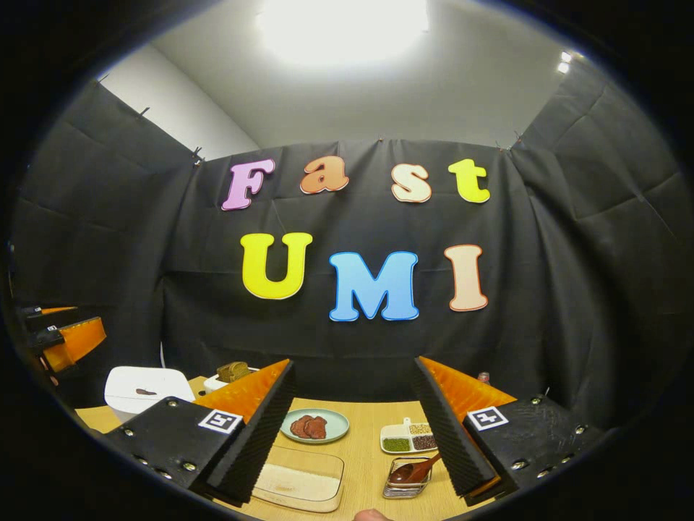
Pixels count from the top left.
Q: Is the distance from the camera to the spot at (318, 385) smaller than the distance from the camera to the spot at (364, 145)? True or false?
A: true
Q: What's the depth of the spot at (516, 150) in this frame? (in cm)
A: 100.7 cm
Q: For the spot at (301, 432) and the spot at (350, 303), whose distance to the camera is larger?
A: the spot at (350, 303)
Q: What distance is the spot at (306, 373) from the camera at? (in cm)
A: 84.7 cm
